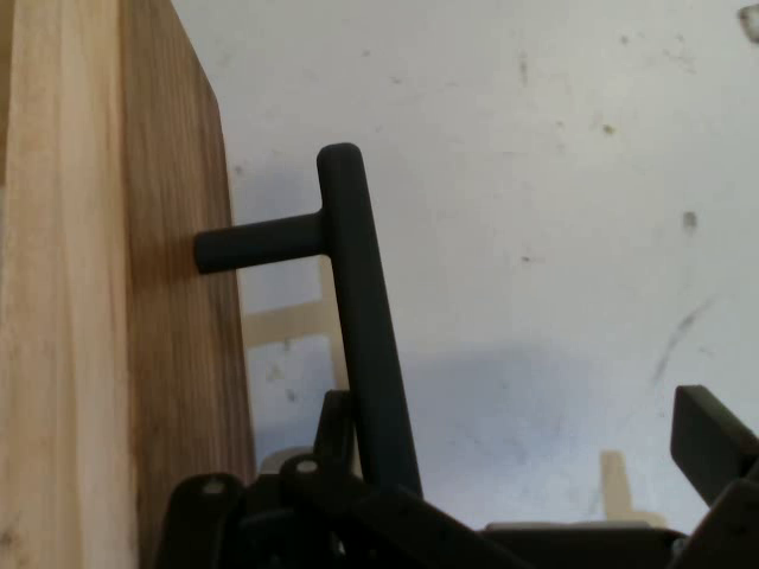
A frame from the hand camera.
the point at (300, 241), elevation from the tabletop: 0.069 m.
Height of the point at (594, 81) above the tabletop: 0.000 m.
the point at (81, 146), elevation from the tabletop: 0.135 m.
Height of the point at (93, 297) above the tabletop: 0.133 m.
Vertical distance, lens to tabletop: 0.256 m.
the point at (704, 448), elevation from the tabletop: 0.093 m.
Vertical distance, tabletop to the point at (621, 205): 0.000 m.
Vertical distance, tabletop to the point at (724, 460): 0.102 m.
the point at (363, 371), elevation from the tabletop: 0.078 m.
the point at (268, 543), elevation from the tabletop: 0.125 m.
